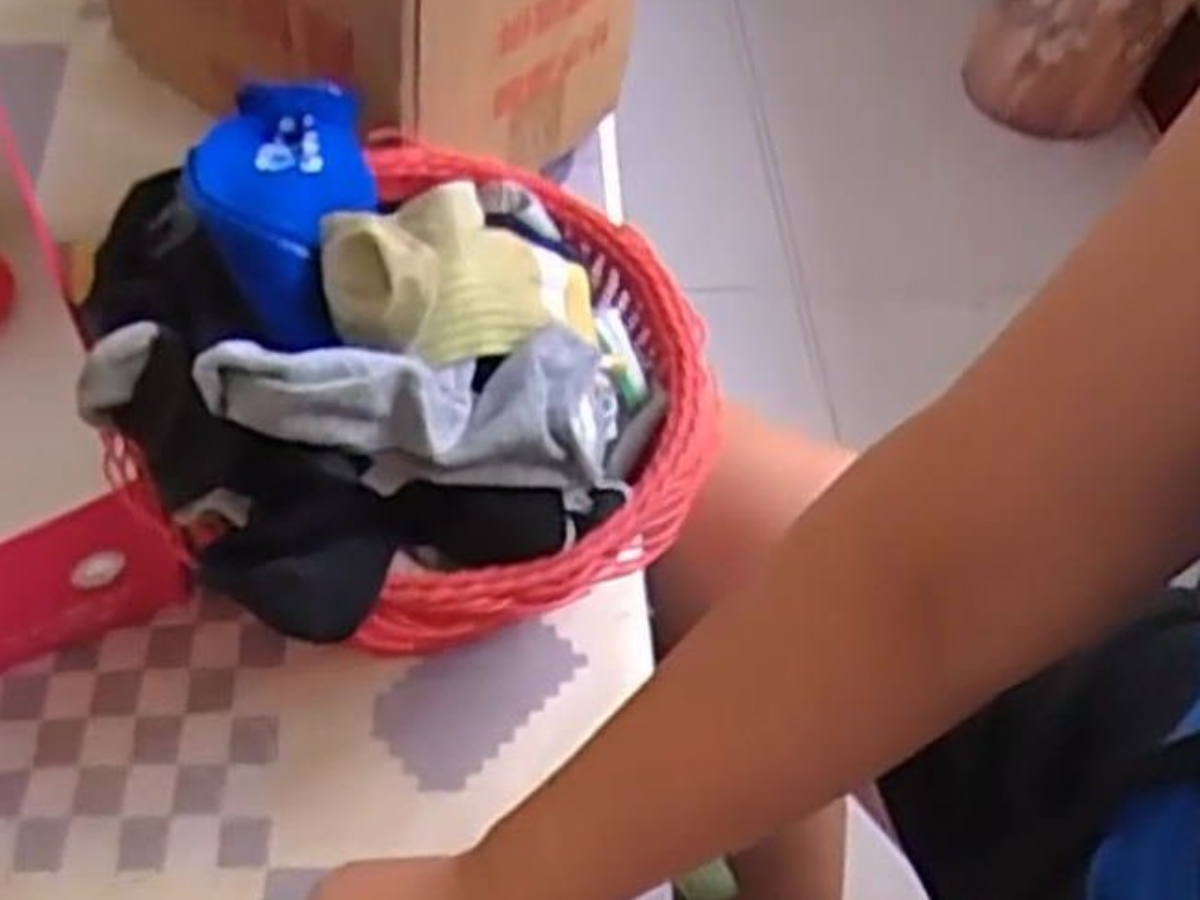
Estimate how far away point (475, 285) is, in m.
0.573
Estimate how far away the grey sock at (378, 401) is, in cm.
55.8
